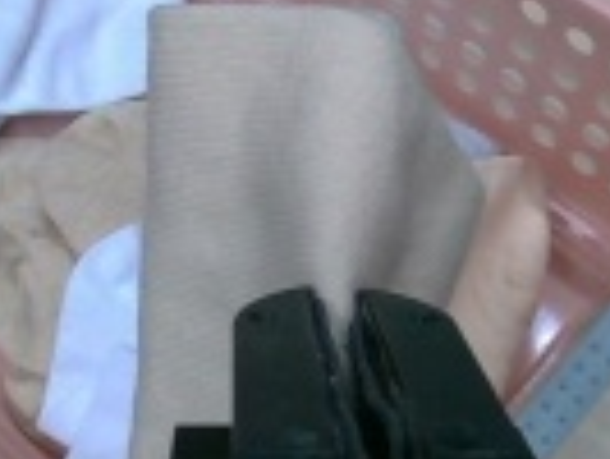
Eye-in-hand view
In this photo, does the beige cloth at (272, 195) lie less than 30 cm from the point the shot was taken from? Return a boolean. true
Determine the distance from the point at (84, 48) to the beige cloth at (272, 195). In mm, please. 231 mm
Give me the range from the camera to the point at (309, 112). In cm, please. 13.1 cm
